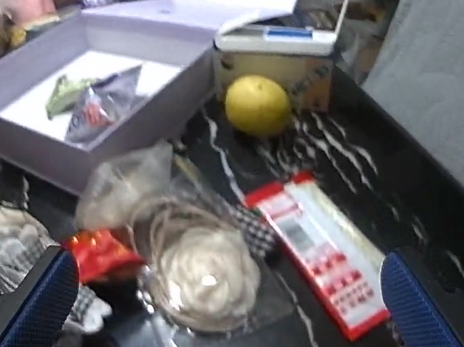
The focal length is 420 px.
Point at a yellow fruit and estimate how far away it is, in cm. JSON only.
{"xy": [258, 104], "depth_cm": 34.9}
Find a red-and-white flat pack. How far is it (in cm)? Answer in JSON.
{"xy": [327, 253], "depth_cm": 26.5}
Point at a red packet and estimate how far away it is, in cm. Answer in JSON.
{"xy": [101, 253], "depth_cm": 23.7}
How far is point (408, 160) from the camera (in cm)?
35.1
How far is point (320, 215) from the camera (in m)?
0.291
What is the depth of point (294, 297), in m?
0.250
